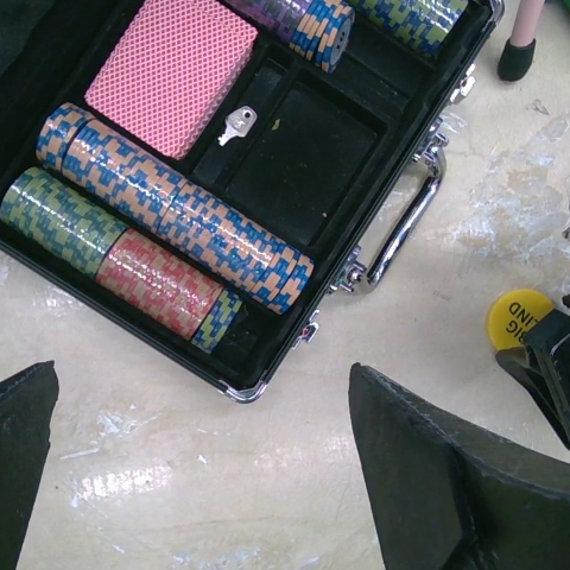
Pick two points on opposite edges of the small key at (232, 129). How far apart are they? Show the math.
Real size ≈ 3.2 cm
Endpoints: (218, 143), (252, 110)
Apparent size = √((252 − 218)² + (143 − 110)²) = 47 px
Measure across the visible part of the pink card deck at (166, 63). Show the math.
Real size ≈ 7.1 cm
Endpoints: (124, 35), (222, 99)
Apparent size = √((222 − 124)² + (99 − 35)²) = 117 px
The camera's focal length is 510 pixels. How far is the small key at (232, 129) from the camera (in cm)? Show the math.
Depth = focal length × real size ÷ apparent size = 510 × 3.2 ÷ 47 = 34.7 cm
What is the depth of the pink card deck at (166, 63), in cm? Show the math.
Depth = focal length × real size ÷ apparent size = 510 × 7.1 ÷ 117 = 30.9 cm
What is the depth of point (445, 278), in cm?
35.0
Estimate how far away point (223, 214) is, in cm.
29.8
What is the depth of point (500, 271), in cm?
35.2
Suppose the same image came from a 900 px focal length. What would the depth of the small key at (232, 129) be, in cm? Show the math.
Depth = focal length × real size ÷ apparent size = 900 × 3.2 ÷ 47 = 61.3 cm
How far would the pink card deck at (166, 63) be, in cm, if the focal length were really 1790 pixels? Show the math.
Depth = focal length × real size ÷ apparent size = 1790 × 7.1 ÷ 117 = 108.6 cm
